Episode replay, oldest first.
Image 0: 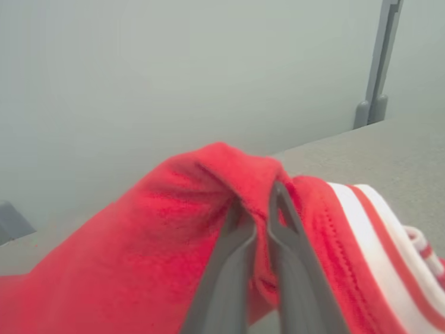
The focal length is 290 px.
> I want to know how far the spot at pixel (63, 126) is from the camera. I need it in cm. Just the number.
64.3
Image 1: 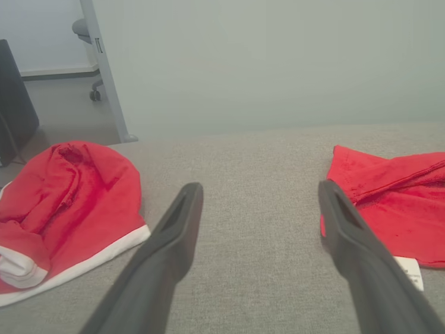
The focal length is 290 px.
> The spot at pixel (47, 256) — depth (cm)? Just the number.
28.7
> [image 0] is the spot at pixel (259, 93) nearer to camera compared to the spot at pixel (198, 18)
No.
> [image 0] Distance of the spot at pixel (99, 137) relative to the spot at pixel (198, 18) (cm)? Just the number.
33.0
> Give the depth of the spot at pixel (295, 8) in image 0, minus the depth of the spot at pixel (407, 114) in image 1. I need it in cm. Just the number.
-18.0
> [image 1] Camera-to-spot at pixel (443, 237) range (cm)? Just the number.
24.6
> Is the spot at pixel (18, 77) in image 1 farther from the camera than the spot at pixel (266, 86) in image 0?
Yes.
